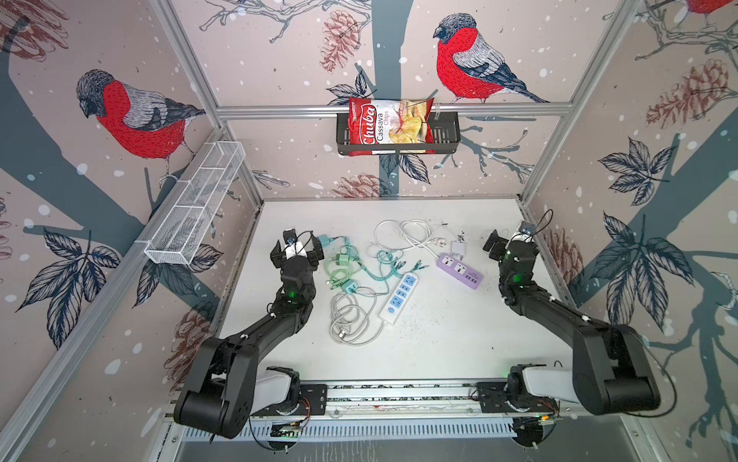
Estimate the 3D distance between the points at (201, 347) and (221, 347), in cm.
3.0
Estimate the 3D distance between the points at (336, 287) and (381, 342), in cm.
23.6
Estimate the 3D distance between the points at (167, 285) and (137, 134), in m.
0.395
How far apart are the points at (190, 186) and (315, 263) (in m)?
0.413
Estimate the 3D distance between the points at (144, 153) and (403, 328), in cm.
84.8
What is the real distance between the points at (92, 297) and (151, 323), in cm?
17.2
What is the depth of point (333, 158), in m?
1.146
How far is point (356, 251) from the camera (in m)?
1.037
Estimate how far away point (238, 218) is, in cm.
119.1
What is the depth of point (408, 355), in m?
0.827
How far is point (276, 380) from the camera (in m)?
0.596
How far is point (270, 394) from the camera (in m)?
0.570
